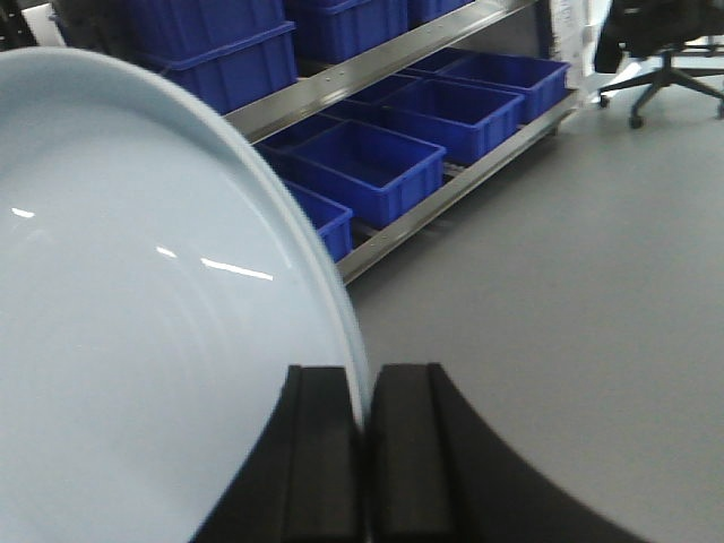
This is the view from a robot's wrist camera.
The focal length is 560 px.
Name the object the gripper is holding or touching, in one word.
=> Plate
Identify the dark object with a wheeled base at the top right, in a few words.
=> An office chair
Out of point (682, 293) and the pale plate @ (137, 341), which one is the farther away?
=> point (682, 293)
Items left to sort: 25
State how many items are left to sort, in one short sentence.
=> There are 25 items left to sort.
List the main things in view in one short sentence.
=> A pale plate, black gripper fingers, blue bins on metal shelving, a grey floor and an office chair are in view.
